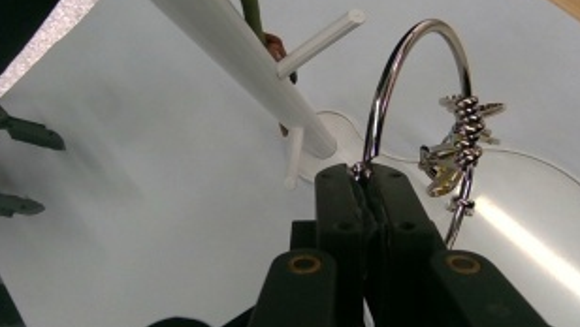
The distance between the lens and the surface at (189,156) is 37 cm.
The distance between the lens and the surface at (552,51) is 28 cm.
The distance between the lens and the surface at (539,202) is 26 cm.
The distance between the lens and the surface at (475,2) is 31 cm.
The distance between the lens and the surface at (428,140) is 30 cm.
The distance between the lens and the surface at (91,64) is 43 cm.
